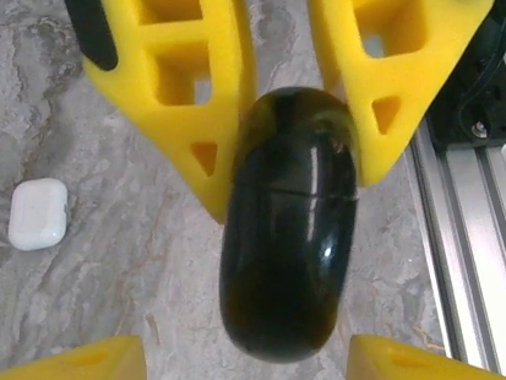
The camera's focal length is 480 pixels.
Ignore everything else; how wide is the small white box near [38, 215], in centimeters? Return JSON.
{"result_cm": 4.4}
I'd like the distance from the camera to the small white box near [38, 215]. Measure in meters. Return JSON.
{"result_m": 0.376}
